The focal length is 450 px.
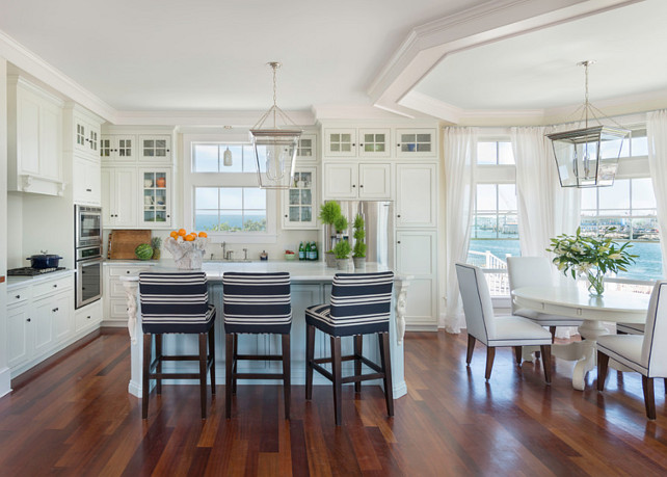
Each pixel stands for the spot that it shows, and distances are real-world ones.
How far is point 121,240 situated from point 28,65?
2653mm

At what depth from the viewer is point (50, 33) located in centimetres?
338

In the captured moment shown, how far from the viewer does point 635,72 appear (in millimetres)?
4230

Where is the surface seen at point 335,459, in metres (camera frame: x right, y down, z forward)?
(0.01, 1.25, 2.52)

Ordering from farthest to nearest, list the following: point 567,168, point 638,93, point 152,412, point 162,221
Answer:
point 162,221
point 638,93
point 567,168
point 152,412

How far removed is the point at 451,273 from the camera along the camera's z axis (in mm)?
5645

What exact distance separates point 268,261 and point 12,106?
3.20 metres

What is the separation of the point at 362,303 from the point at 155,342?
1768 mm

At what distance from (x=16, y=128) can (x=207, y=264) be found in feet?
6.90

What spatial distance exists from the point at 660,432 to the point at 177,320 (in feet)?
10.6

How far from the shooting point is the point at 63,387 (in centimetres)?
364

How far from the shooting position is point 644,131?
200 inches

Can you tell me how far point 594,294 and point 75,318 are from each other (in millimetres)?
5217

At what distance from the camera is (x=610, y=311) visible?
11.1 feet

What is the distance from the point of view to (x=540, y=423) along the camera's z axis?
2996 millimetres

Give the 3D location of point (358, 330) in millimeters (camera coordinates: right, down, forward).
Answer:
(173, 627, 3037)

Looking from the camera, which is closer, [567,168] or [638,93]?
[567,168]

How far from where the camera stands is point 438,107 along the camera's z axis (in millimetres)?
5402

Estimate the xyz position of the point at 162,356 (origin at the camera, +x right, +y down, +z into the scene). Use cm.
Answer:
(-130, 90, 341)

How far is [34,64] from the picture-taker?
3.91 meters

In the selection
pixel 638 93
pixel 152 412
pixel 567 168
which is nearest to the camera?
pixel 152 412

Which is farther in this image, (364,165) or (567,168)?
(364,165)

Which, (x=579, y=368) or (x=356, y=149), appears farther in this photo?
(x=356, y=149)
